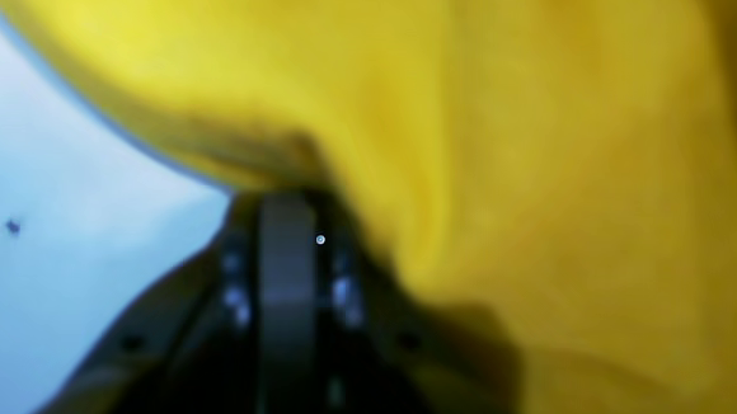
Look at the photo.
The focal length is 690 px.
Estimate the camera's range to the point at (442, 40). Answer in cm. 11.7 cm
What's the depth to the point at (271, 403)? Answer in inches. 3.6 in
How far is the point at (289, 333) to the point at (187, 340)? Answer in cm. 1.4 cm
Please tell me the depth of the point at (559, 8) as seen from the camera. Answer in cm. 12.0 cm
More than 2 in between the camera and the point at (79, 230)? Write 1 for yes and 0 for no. 1
